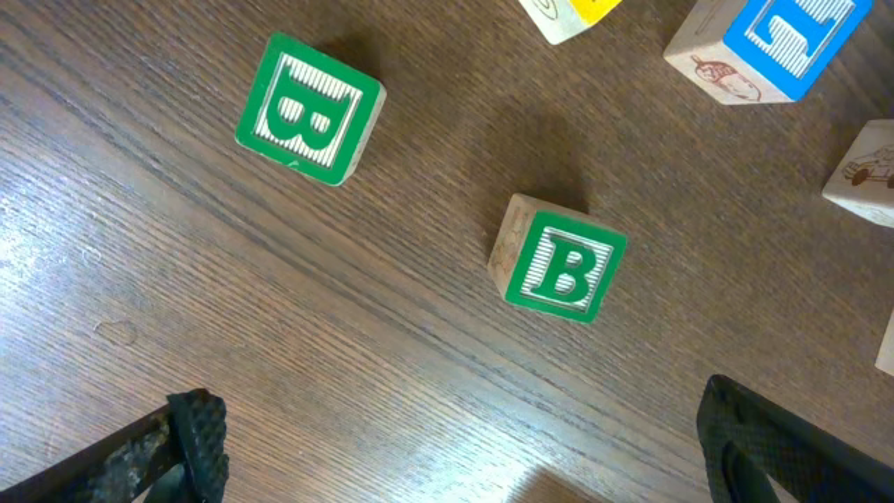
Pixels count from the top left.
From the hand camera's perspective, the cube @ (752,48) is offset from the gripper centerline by 68 mm up.
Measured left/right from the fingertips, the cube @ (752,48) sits 83 mm to the right.
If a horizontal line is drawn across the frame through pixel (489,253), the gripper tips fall below it.
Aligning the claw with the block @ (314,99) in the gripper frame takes 34 mm to the left and 56 mm up.
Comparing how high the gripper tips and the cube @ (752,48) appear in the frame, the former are lower.
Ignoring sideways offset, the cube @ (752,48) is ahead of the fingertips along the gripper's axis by 63 mm.
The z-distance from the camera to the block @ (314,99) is 117 mm.
